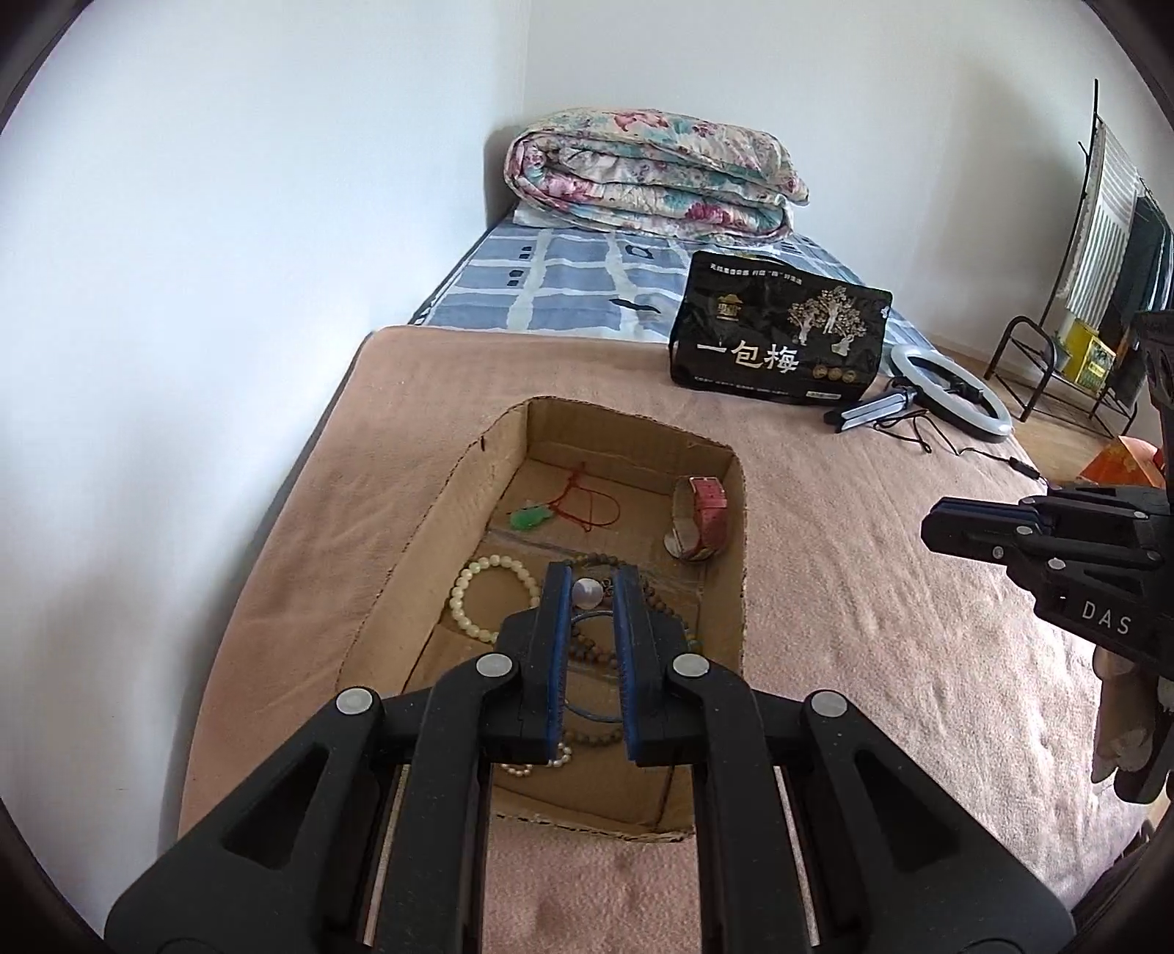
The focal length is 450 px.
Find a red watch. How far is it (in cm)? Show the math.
Location: (705, 507)
Edge pixels: (694, 561), (697, 476)
Size in pixels = sqrt((697 - 694)^2 + (561 - 476)^2) = 85 px
Physical size ≈ 5.6 cm
Distance = focal length * physical size / size in pixels = 450 * 5.6 / 85 = 29.6 cm
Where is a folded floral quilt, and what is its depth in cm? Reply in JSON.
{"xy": [646, 177], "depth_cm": 90.7}
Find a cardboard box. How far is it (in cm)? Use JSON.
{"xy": [470, 478], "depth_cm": 28.7}
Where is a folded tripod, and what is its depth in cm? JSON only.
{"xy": [877, 410], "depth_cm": 45.9}
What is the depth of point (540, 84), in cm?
107.1
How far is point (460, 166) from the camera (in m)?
0.696
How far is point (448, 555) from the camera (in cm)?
26.3
